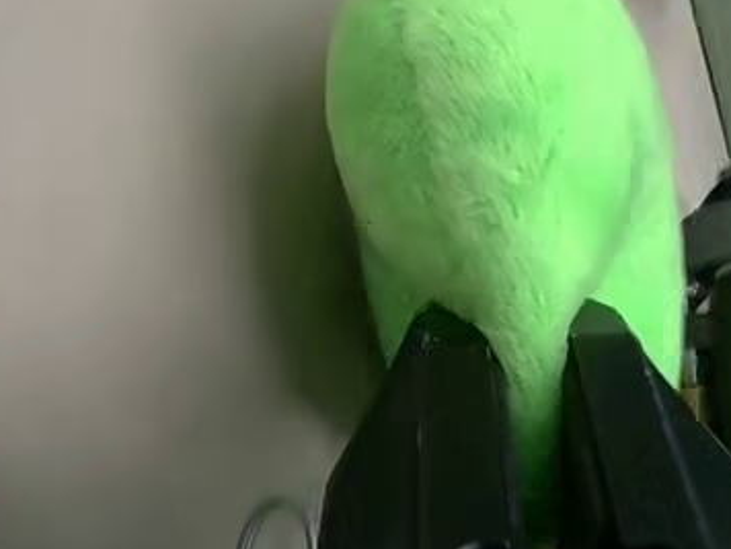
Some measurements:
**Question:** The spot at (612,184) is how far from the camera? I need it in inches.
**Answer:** Approx. 3.4 in.

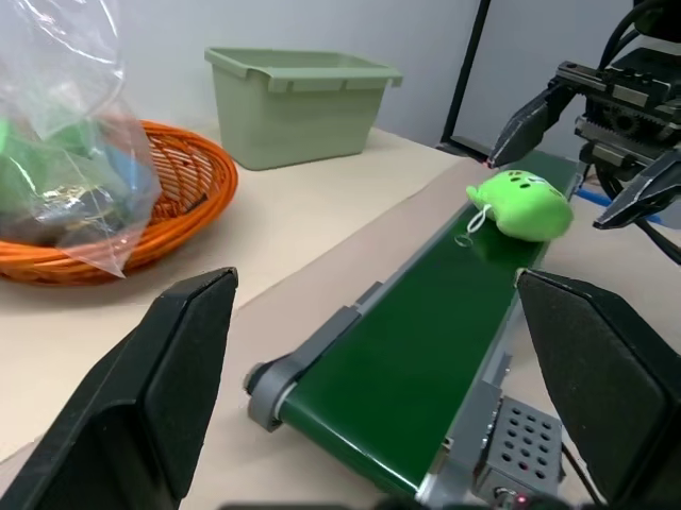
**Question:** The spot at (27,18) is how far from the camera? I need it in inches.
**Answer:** Approx. 10.8 in.

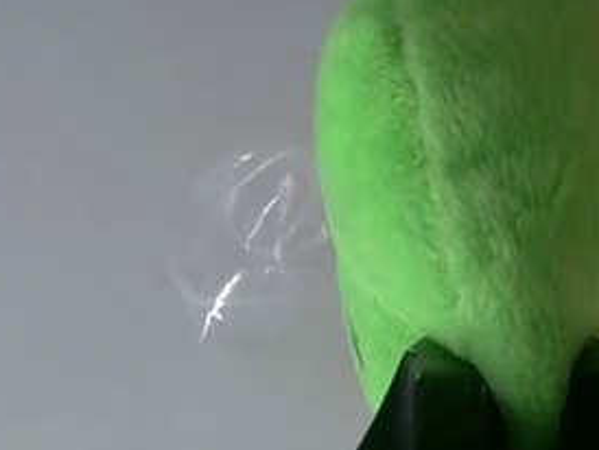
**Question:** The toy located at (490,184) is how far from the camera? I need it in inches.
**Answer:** Approx. 3.0 in.

